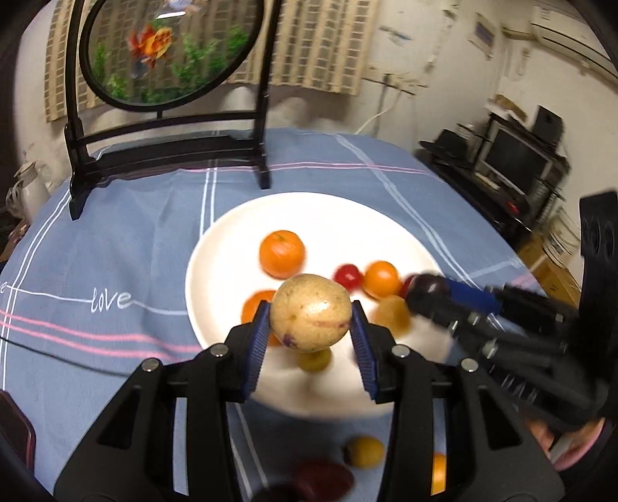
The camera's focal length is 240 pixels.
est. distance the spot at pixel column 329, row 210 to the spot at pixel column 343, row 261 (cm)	7
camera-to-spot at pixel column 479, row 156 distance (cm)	117
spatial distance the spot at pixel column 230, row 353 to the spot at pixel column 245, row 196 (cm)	29
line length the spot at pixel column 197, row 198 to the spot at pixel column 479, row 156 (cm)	161
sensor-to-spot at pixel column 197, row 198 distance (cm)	31
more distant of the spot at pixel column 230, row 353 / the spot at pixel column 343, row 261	spot at pixel column 343, row 261
